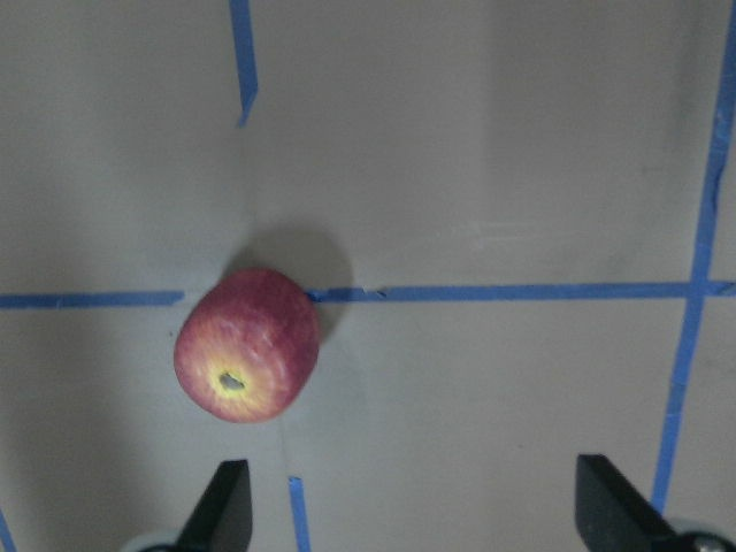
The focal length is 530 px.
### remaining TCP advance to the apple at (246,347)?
10.4 centimeters

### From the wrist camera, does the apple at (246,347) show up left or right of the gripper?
Left

